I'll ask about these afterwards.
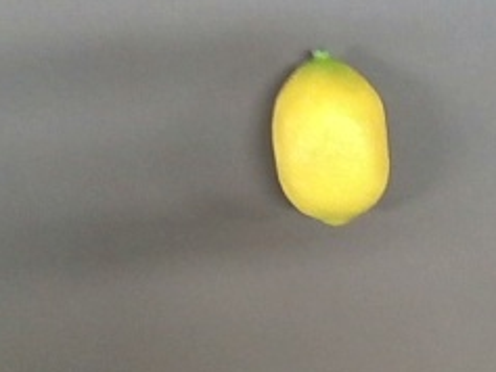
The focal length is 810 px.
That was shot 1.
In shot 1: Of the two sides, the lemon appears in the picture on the right.
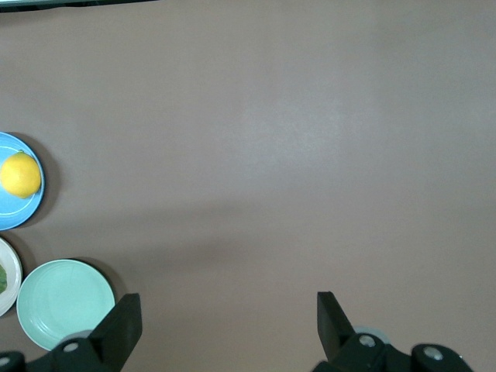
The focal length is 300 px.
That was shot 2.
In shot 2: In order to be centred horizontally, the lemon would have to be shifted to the right.
